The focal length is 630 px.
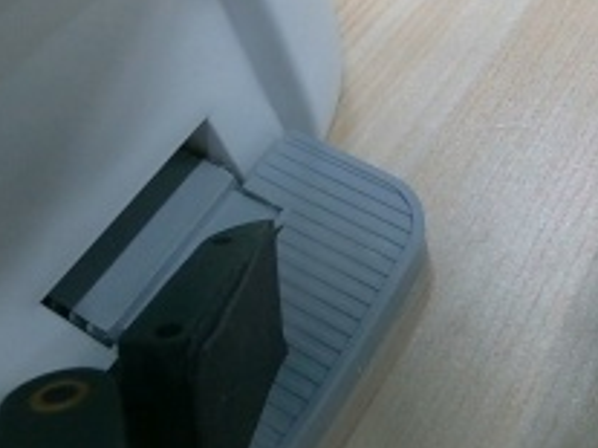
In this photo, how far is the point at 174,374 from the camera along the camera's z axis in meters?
0.069

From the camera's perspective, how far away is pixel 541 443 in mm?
100

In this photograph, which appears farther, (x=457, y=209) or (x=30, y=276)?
(x=457, y=209)

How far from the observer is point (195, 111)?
0.112 m

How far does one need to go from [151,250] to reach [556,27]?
0.368 ft

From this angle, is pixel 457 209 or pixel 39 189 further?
pixel 457 209

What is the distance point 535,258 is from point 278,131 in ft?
0.191

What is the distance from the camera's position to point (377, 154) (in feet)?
0.475

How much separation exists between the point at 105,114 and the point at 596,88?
0.104 meters

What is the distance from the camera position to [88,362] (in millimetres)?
94

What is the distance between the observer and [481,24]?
0.157 metres

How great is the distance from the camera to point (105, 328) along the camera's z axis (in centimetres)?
9.6

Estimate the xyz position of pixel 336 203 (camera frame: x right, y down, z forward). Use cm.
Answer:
(0.7, -0.4, 11.8)

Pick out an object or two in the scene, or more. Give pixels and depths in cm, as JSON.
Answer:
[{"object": "grey ribbed pedal", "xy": [342, 267], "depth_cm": 11.7}]

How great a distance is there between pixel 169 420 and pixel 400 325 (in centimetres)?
6.0

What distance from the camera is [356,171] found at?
0.125 metres

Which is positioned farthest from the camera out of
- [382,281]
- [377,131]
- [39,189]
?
[377,131]

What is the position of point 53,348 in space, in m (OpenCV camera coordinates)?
(-0.032, 0.017, 0.091)
